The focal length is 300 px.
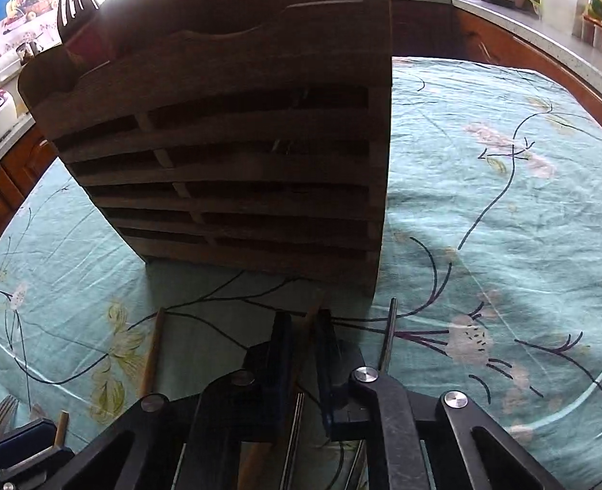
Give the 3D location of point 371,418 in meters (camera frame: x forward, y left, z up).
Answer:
(0.066, -0.018, -0.045)

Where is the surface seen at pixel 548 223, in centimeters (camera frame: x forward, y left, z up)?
(12.2, -13.9, 1.2)

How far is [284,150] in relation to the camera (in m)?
0.073

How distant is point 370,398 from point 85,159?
13.1 centimetres

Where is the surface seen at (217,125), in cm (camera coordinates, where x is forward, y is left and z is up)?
(7.0, 2.2, 3.1)

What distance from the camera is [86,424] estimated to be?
96mm

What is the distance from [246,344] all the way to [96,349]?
0.087 meters

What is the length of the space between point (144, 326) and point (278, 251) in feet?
0.263

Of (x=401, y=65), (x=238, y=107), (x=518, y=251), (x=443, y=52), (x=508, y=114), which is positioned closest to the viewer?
(x=238, y=107)

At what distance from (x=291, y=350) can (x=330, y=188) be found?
5.5 centimetres

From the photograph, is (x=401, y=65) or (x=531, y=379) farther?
(x=401, y=65)

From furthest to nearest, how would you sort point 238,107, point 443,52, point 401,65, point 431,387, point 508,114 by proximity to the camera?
point 443,52 > point 401,65 > point 508,114 > point 431,387 > point 238,107

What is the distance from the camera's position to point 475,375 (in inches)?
3.57

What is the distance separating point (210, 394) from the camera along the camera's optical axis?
2.74 inches

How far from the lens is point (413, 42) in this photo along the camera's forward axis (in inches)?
29.38

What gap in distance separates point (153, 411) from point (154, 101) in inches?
3.25

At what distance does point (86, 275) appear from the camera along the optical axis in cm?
15.6

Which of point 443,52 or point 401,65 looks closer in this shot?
point 401,65

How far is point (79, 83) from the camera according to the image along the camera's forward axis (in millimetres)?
62

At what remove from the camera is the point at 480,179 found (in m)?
0.150

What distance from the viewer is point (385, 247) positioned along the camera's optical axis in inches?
5.31

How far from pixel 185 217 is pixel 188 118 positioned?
0.159 ft

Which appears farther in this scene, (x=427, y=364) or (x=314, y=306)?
(x=314, y=306)
